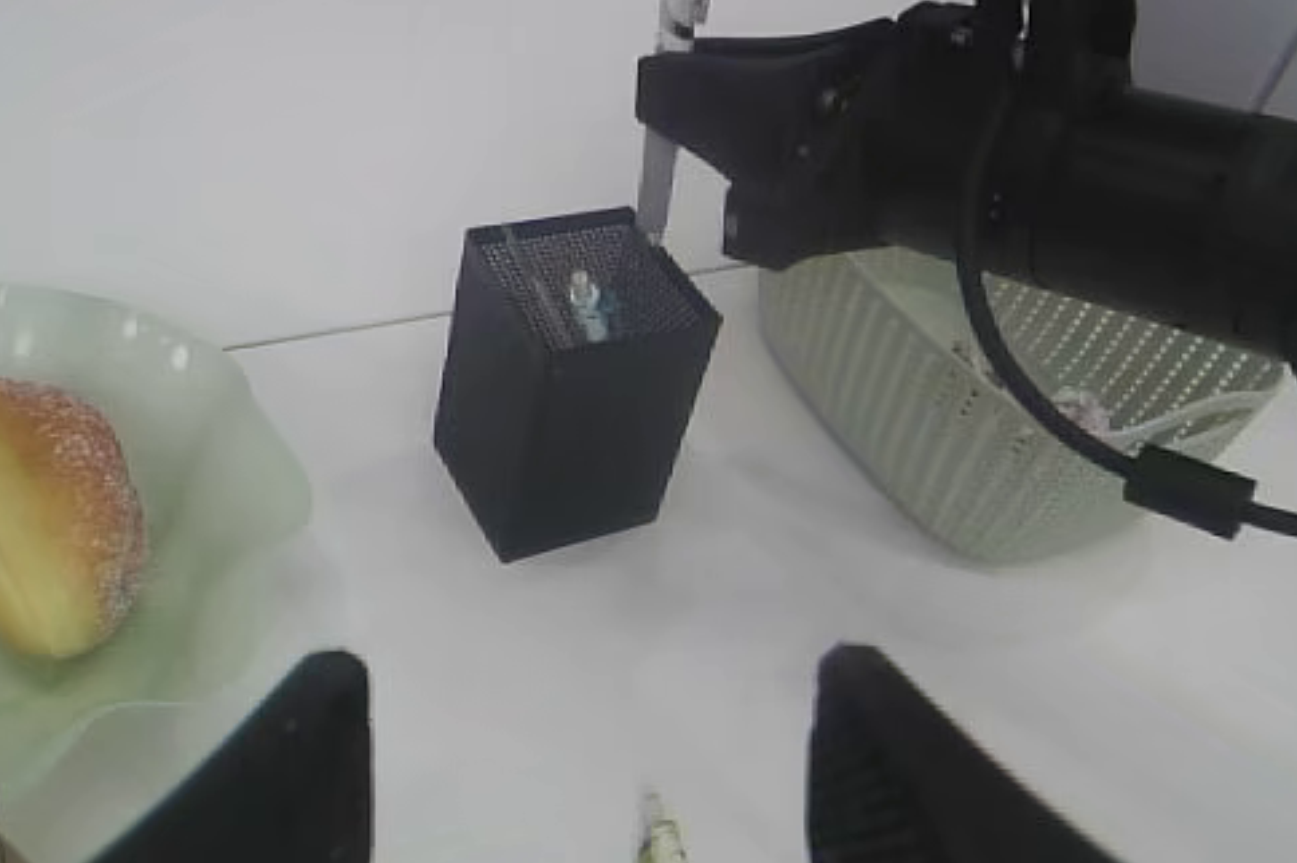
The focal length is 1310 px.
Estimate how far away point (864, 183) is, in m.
0.383
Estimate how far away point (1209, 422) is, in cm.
52.4
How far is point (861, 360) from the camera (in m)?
0.548
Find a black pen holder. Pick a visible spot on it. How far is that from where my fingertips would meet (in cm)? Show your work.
Where the fingertips would meet: at (593, 740), depth ≈ 12.0 cm
Black pen holder: at (580, 344), depth ≈ 43.9 cm
Ahead = object depth − fingertip depth = 43.9 − 12.0 = 31.9 cm
Right of the fingertips ≈ 0.2 cm
Down from the fingertips ≈ -4.8 cm
Distance = √(ahead² + right² + down²) = √(31.9² + 0.2² + (-4.8)²) = 32.3 cm
